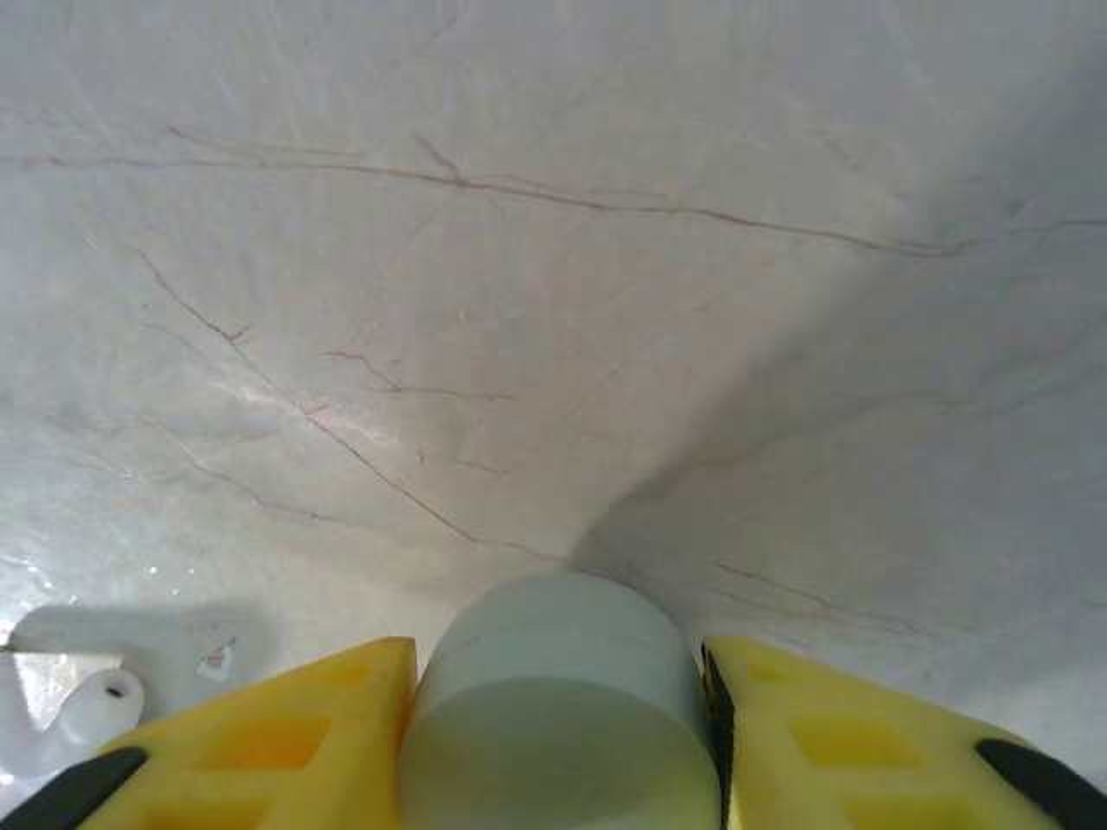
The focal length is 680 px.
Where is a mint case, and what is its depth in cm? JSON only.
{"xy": [563, 753], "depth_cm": 7.3}
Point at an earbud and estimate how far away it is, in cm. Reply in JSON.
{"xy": [73, 718], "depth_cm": 11.4}
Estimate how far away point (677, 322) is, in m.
0.087
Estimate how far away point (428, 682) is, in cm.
8.1
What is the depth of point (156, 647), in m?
0.118
